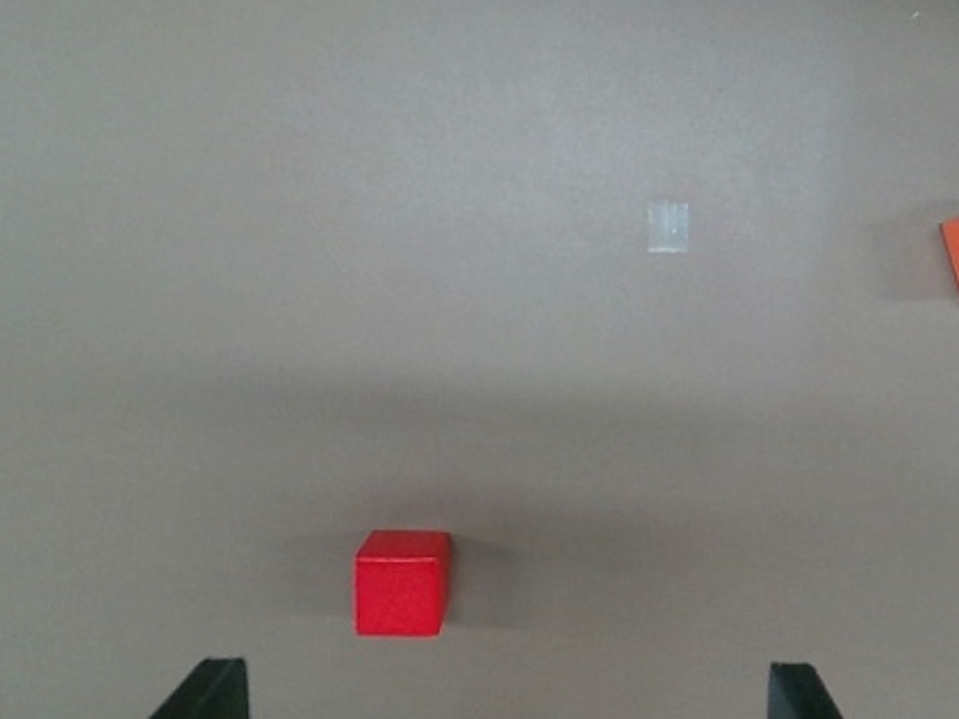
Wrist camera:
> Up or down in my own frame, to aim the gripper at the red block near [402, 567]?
down
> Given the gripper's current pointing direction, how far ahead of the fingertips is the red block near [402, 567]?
around 33.0 centimeters
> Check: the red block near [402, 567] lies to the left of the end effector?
yes
